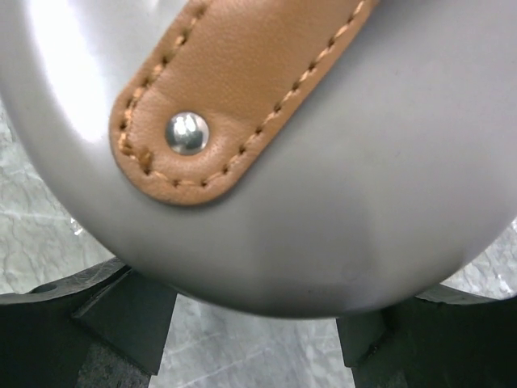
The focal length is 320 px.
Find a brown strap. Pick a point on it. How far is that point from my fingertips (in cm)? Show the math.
Where the fingertips would meet: pixel (253, 231), depth ≈ 14.9 cm
Brown strap: pixel (237, 62), depth ≈ 5.0 cm
Forward = object depth − fingertip depth = 5.0 − 14.9 = -9.9 cm
Right of the fingertips ≈ 0.1 cm
Down from the fingertips ≈ -3.9 cm
Straight-line distance = √(forward² + right² + down²) = √((-9.9)² + 0.1² + (-3.9)²) = 10.6 cm
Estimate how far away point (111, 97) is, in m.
0.054
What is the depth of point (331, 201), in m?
0.058
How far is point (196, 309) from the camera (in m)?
0.203
